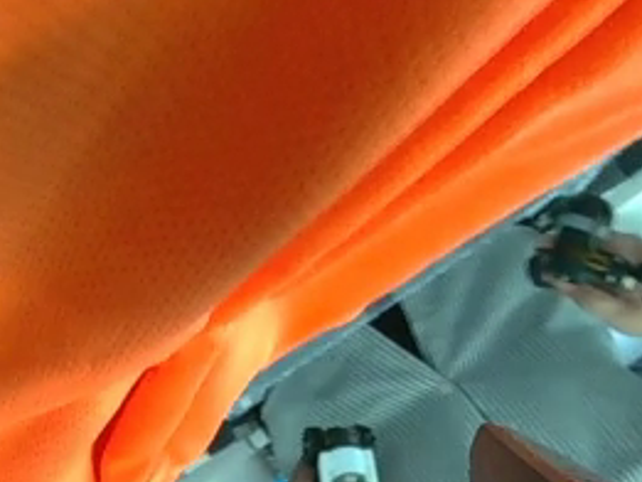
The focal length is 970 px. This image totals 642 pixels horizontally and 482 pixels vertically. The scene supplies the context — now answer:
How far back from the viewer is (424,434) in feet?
3.25

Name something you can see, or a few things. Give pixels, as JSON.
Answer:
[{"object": "orange cloth", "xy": [18, 52]}]

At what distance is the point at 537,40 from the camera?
0.427 feet

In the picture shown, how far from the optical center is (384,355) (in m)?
1.03

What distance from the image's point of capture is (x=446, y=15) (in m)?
0.11

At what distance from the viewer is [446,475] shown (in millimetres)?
968

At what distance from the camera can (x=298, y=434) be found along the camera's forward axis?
3.391 ft

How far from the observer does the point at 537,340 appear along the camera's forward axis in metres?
1.02

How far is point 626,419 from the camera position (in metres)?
0.98
